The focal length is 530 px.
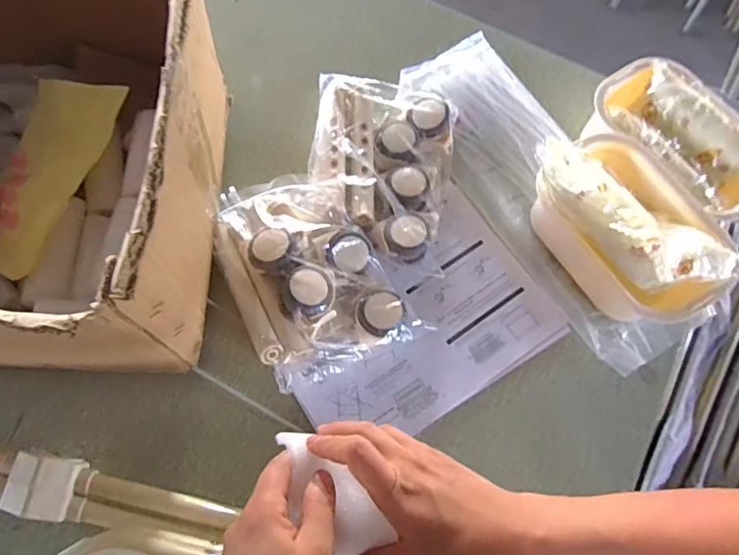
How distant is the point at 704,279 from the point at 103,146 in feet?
1.903

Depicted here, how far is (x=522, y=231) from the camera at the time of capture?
642mm

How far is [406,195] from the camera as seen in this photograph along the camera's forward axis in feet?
1.964

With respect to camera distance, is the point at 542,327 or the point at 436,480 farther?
the point at 542,327

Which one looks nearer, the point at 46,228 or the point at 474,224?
the point at 46,228

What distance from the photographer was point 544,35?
1934 mm

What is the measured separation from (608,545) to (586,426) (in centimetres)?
27.4

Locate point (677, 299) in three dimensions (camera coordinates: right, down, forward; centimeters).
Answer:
(29.9, 2.1, 56.1)

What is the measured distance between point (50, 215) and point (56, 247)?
31mm

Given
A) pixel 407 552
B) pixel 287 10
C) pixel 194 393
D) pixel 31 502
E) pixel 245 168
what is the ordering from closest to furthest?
pixel 407 552 → pixel 31 502 → pixel 194 393 → pixel 245 168 → pixel 287 10

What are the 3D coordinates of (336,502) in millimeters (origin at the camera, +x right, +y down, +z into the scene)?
(-23, 152, 357)

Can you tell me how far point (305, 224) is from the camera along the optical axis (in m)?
0.567

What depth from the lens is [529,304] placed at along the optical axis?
0.618 meters

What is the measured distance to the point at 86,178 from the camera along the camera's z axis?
48.2cm

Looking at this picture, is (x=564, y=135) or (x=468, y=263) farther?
(x=564, y=135)

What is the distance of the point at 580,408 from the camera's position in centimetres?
59.4

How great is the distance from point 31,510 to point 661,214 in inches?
26.45

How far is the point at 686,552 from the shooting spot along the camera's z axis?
324mm

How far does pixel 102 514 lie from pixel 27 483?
71 mm

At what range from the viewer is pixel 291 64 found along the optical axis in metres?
0.729

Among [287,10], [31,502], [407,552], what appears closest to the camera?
[407,552]

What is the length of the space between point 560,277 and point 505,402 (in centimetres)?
15.8

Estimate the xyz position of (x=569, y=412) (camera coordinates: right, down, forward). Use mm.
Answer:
(208, 143, 590)
